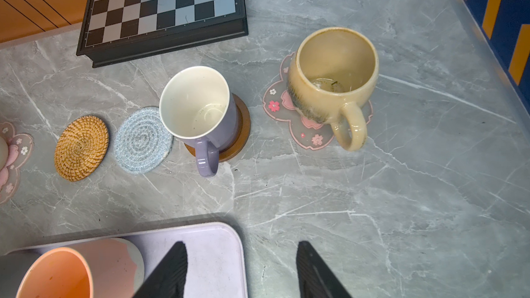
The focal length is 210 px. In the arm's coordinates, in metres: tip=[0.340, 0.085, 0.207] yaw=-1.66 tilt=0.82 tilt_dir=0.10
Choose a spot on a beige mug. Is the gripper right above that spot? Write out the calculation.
Beige mug: pixel (333, 82)
Where the gripper would land: (268, 224)
Gap right in the image ≈ 0.107 m
Gap up in the image ≈ 0.184 m
Image right, in the arm's axes = (cos(yaw), sin(yaw)) = (cos(-1.66), sin(-1.66)) = (-0.089, -0.996)
Image up, in the arm's axes = (-sin(yaw), cos(yaw)) = (0.996, -0.089)
Move = gap right × image right + gap up × image up = 0.107 × (-0.089, -0.996) + 0.184 × (0.996, -0.089) = (0.174, -0.123) m
Target = tip + move = (0.340, 0.085) + (0.174, -0.123) = (0.514, -0.038) m
Distance to move = √(0.174² + (-0.123)²) = 0.213 m
Lined up (within 0.02 m)? 0.213 ≥ 0.02, so no
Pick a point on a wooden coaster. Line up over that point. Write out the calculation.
Wooden coaster: pixel (242, 123)
Where the gripper would land: (268, 224)
Gap right in the image ≈ -0.031 m
Gap up in the image ≈ 0.133 m
Image right, in the arm's axes = (cos(yaw), sin(yaw)) = (cos(-1.66), sin(-1.66)) = (-0.089, -0.996)
Image up, in the arm's axes = (-sin(yaw), cos(yaw)) = (0.996, -0.089)
Move = gap right × image right + gap up × image up = -0.031 × (-0.089, -0.996) + 0.133 × (0.996, -0.089) = (0.135, 0.019) m
Target = tip + move = (0.340, 0.085) + (0.135, 0.019) = (0.475, 0.104) m
Distance to move = √(0.135² + 0.019²) = 0.136 m
Lined up to begin with (within 0.02 m)? 0.136 ≥ 0.02, so no
